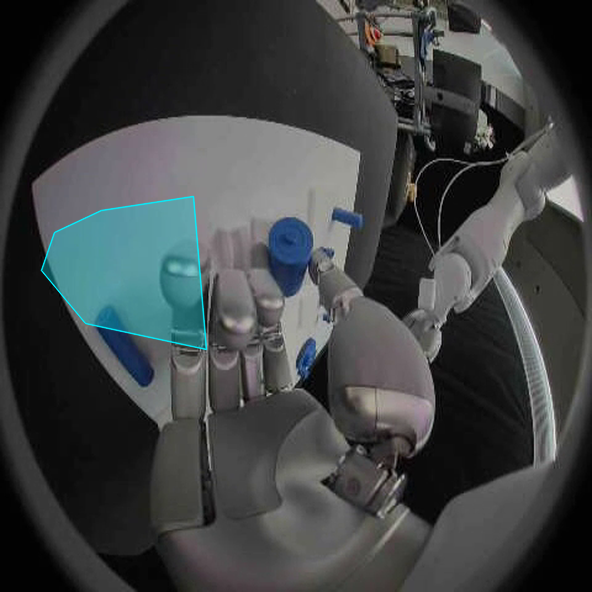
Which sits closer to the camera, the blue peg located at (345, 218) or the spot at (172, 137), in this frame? The spot at (172, 137).
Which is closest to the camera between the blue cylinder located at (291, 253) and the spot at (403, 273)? The blue cylinder located at (291, 253).
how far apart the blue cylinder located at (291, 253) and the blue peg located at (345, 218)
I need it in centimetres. Approximately 13.1cm.
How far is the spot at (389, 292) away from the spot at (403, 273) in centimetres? Approximately 39.5cm.
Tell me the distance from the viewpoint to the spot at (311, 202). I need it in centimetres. Approximately 18.2cm.
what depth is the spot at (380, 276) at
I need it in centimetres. Approximately 139.5cm.
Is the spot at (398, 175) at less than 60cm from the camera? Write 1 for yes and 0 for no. 0
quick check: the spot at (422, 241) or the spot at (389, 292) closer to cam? The spot at (389, 292).
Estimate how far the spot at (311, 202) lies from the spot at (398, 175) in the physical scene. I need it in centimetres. Approximately 131.2cm.
